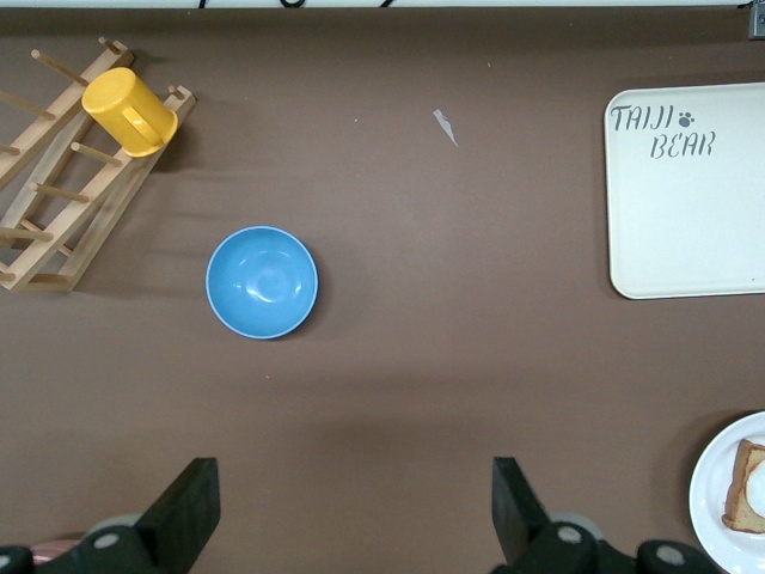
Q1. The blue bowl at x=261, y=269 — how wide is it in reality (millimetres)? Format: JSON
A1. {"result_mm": 134}

